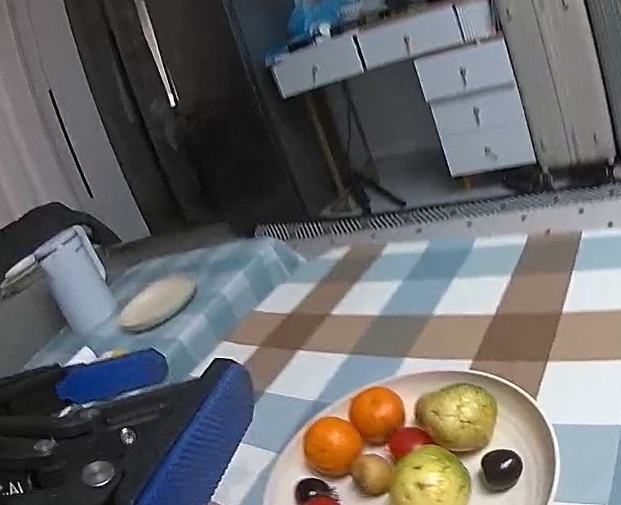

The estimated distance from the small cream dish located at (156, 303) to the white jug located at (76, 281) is 0.3 m.
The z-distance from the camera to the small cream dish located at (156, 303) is 1.1 m.
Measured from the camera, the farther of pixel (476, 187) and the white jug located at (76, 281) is pixel (476, 187).
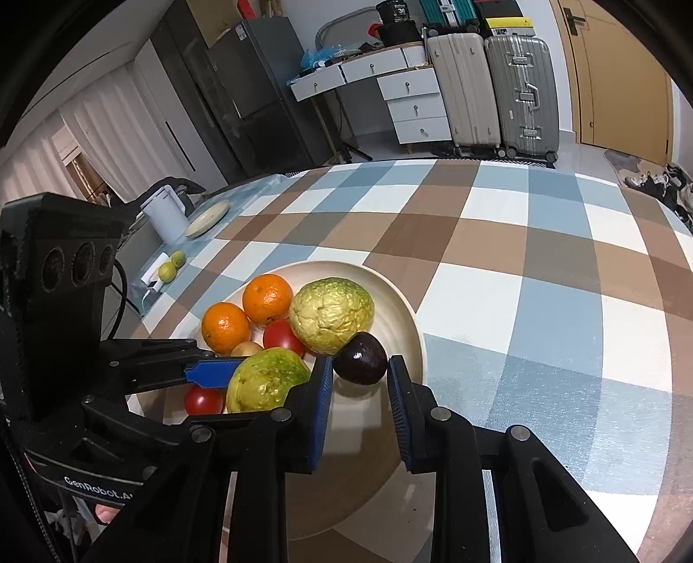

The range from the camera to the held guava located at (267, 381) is 0.1 m.
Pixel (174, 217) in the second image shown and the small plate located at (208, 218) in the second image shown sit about 0.3 m from each other.
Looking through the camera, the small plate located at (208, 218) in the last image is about 0.8 m away.
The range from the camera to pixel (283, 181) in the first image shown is 2.4 m.
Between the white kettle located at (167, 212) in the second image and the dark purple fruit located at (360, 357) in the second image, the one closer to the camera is the dark purple fruit.
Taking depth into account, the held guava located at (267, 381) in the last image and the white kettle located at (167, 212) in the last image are 1.1 m apart.
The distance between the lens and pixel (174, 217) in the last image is 0.9 m.
